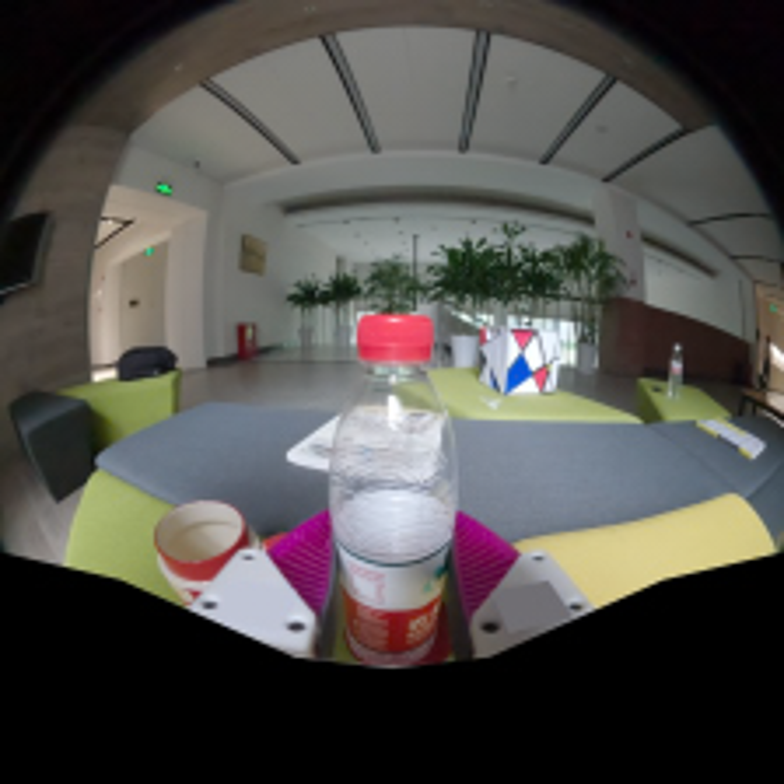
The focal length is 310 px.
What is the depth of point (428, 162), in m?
3.510
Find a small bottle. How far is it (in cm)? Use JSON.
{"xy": [393, 467], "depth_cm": 10.8}
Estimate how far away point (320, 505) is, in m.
0.367
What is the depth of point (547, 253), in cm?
339.0
